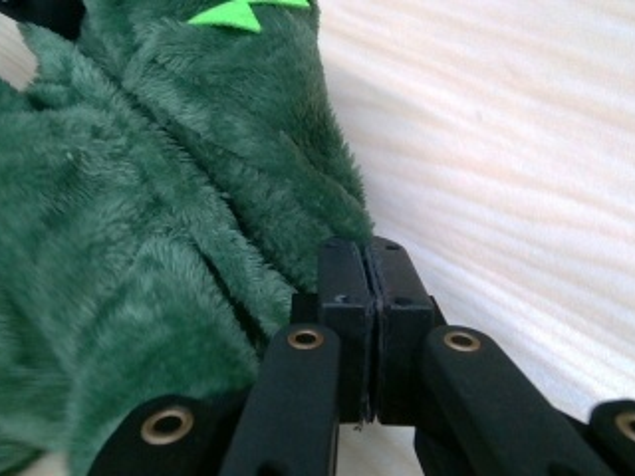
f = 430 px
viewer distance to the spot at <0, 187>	12 cm
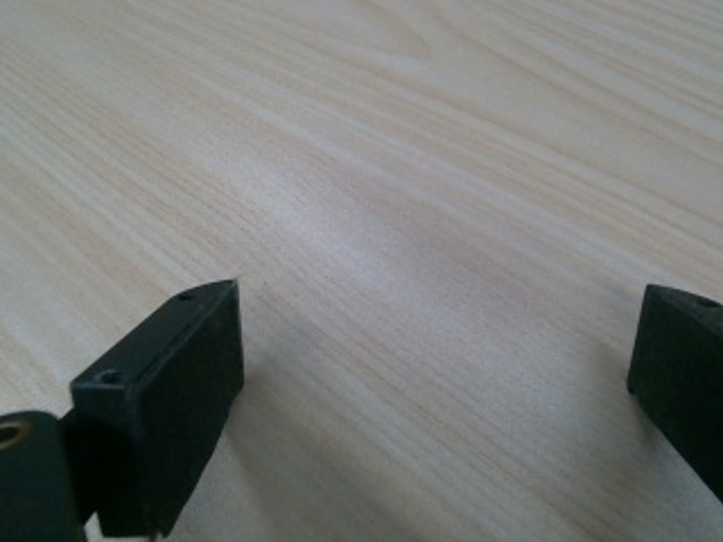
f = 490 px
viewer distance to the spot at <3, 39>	16 cm
